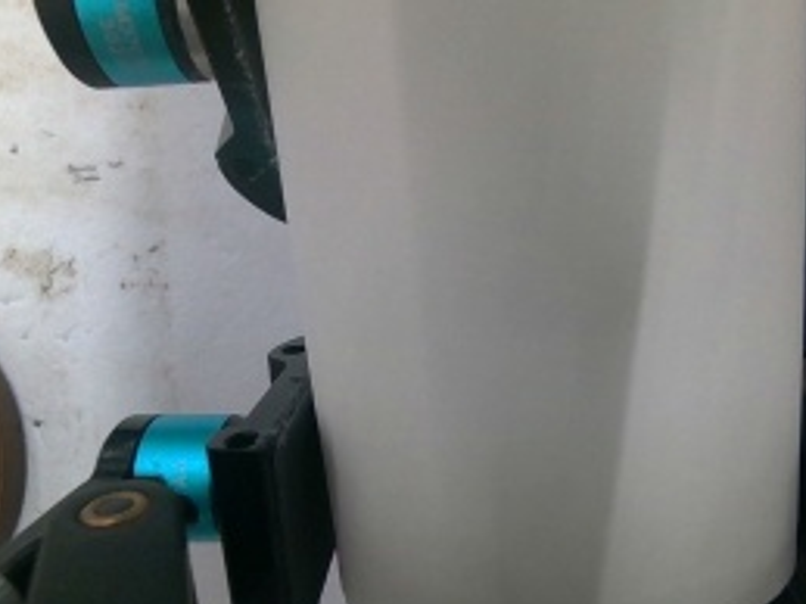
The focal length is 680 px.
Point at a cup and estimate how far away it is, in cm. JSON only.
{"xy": [552, 312], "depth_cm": 6.6}
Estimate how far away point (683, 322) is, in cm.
6.8
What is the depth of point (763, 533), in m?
0.08
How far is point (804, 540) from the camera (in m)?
0.09
